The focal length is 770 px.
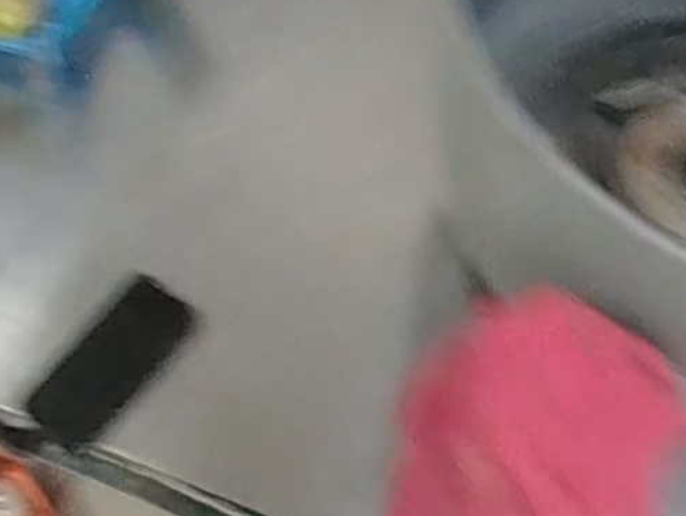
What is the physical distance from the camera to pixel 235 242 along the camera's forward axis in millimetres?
816

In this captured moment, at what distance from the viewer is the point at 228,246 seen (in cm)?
81.7

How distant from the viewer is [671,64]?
69.2cm

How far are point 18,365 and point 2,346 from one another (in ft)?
0.10

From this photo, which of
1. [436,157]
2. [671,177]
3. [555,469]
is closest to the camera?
[555,469]

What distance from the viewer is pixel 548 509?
1.217 ft

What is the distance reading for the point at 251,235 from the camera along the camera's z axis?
81.5cm

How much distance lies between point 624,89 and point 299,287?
37.7 centimetres

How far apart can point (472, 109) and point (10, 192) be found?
489 mm

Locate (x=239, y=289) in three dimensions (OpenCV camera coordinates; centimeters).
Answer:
(-11.3, 3.3, 83.4)

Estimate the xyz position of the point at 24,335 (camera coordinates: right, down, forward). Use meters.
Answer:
(-0.305, 0.073, 0.726)

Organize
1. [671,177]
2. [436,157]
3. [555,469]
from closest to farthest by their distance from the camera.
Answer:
[555,469] → [671,177] → [436,157]

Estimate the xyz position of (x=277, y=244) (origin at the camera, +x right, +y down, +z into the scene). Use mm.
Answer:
(-72, -16, 822)

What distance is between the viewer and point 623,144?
67.1 cm

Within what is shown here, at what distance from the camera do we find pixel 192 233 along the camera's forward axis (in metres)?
0.80

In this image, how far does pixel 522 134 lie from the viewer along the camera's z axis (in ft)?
2.50

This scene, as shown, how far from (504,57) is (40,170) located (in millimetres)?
496

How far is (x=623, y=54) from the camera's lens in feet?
2.37

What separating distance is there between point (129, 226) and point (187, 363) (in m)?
0.17

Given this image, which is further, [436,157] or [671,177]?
[436,157]

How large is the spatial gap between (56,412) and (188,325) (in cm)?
14.2

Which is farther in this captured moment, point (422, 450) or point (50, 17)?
point (50, 17)
